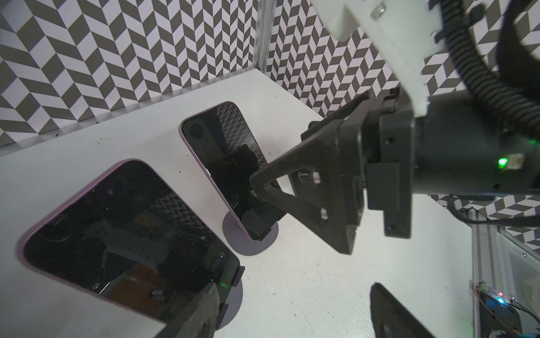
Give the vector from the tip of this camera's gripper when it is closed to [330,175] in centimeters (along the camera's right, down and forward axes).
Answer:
(2.2, -5.5, 0.7)

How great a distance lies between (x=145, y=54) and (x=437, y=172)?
0.485 metres

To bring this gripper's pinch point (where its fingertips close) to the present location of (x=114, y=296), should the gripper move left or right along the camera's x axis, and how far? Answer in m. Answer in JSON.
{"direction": "left", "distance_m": 0.106}

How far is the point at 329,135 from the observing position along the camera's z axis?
0.311 ft

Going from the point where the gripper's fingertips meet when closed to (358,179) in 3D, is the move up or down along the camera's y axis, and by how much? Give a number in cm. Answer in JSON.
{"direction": "up", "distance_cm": 5.3}

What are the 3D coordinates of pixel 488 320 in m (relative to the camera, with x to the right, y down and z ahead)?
(0.344, 0.220, 0.325)

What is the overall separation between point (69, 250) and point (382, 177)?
0.537ft

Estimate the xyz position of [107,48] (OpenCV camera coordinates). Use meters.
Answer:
(-0.299, -0.206, 0.309)

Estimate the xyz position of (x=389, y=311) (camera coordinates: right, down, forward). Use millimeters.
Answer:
(37, 45, 72)

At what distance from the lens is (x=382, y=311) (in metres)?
0.076

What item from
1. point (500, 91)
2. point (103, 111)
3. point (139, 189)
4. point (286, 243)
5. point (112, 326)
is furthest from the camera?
point (103, 111)

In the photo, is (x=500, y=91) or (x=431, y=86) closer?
(x=500, y=91)

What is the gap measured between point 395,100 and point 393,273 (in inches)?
12.48

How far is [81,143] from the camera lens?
0.965 ft

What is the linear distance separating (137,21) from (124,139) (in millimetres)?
188

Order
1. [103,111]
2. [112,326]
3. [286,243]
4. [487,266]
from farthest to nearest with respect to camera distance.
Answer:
[487,266]
[103,111]
[286,243]
[112,326]

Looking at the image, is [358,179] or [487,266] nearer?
[358,179]

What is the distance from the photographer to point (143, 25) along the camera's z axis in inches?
12.94

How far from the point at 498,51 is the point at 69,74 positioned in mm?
491

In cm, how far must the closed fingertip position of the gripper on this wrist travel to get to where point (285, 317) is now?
19.3

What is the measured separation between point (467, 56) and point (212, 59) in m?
0.526

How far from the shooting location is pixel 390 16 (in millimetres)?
96

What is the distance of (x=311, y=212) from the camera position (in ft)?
0.409

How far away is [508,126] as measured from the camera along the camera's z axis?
0.085 meters

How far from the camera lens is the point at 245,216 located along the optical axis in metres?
0.223

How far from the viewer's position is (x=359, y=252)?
1.091 feet
